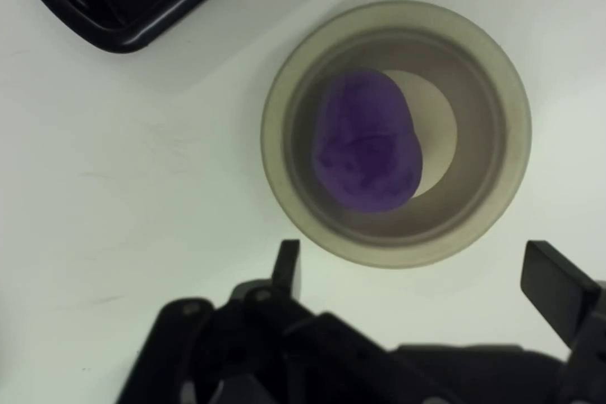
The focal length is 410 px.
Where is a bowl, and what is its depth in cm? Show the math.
Position in the image: (275, 134)
Edge pixels: (304, 235), (487, 34)
Size in the image = √((487 - 304)² + (235 - 34)²) = 272 px
Real size ≈ 15.6 cm
Depth = focal length · real size / size in the image = 410 · 15.6 / 272 = 23.5 cm
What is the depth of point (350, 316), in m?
0.322
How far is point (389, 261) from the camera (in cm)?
26.6
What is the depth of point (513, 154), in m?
0.237
